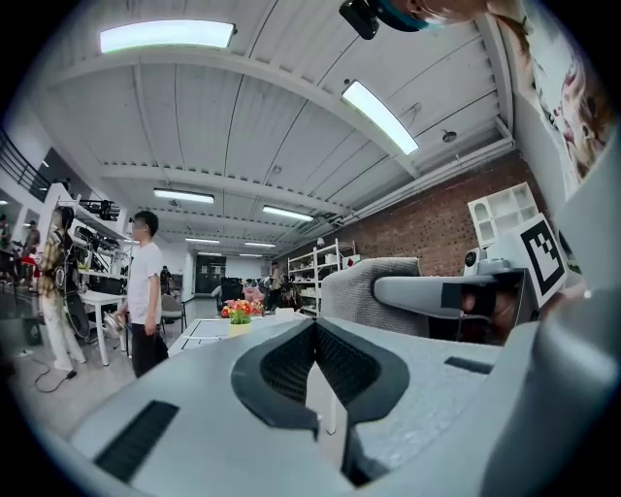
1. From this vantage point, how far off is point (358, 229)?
I'd say 391.7cm.
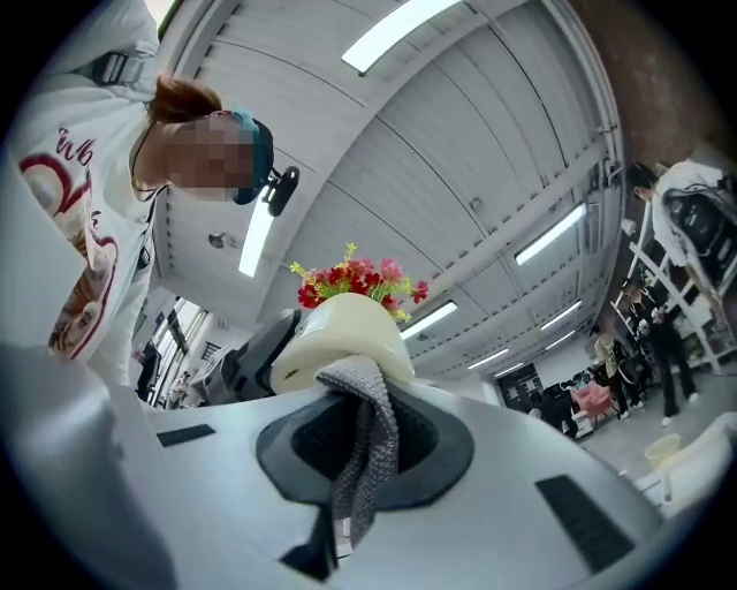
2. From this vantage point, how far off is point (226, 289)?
I'd say 257.6cm.
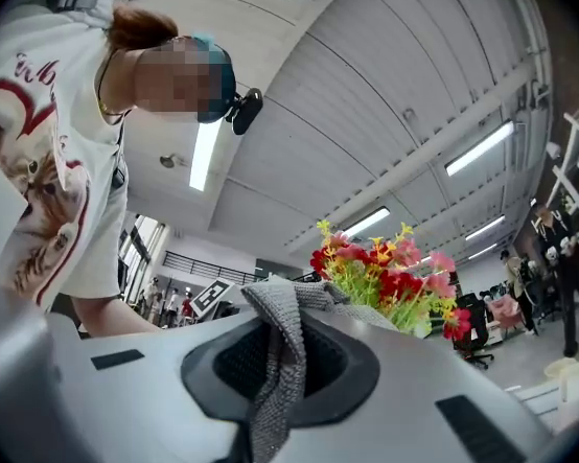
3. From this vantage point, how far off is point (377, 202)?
I'd say 266.6cm.
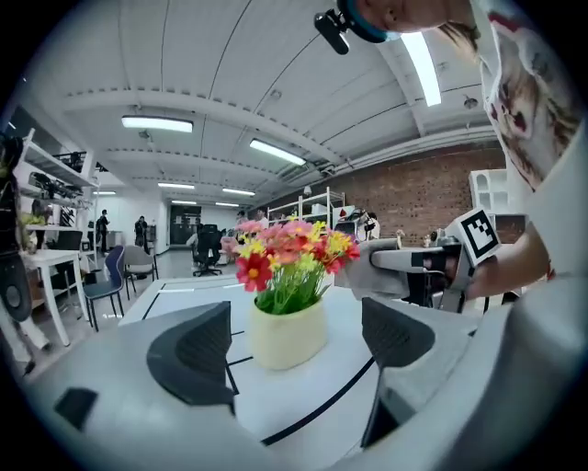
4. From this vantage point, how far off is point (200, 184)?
I'd say 461.6cm.
